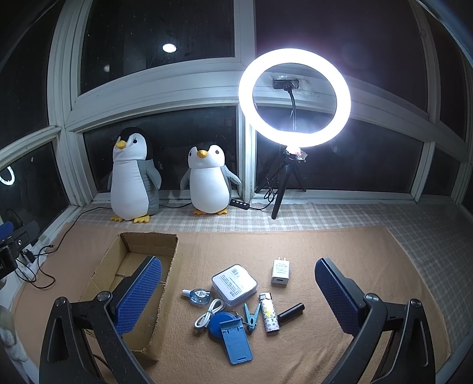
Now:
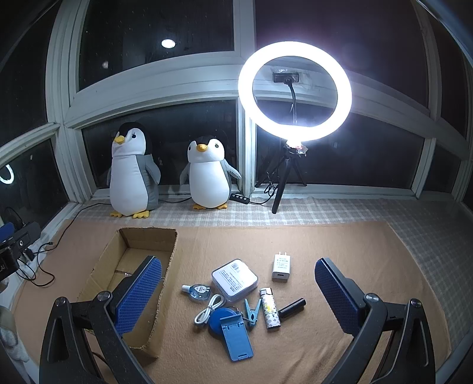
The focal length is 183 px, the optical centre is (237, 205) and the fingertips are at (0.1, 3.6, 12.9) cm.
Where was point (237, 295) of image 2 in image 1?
[236, 300]
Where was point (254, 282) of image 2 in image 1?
[253, 287]
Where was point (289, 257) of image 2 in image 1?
[288, 262]
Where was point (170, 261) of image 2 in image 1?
[171, 266]
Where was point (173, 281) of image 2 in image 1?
[173, 286]
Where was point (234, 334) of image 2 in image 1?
[233, 338]
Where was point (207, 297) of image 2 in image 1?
[207, 302]
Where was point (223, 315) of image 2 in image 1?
[223, 319]
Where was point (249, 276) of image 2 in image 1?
[248, 280]
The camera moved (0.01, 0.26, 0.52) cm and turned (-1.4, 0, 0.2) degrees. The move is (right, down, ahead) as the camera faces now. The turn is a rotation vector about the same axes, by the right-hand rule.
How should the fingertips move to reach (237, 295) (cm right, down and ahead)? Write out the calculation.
Same point in image 1: (236, 300)
Lens distortion: too large to triangulate
Depth ≈ 29.5 cm
Right of the camera ≈ 0.0 cm
Down from the camera ≈ 16.0 cm
From the fingertips = (right, down, depth) - fingertips = (0.0, 16.0, 29.5) - (0.1, 3.6, 12.9) = (-0.1, 12.4, 16.6) cm
Is that point where the fingertips would close? no
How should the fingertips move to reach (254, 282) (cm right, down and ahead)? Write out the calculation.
Same point in image 1: (253, 287)
Lens distortion: small
With the camera's turn undone = (253, 287) rotated by (1.4, 0, -0.2) degrees = (253, 282)
Parallax in x = 253 - 254 = -1 px, too small to triangulate
Depth ≈ 31.2 cm
Right of the camera ≈ 3.0 cm
Down from the camera ≈ 14.1 cm
From the fingertips = (right, down, depth) - fingertips = (3.0, 14.1, 31.2) - (0.1, 3.6, 12.9) = (2.9, 10.5, 18.3) cm
Is that point where the fingertips would close? no
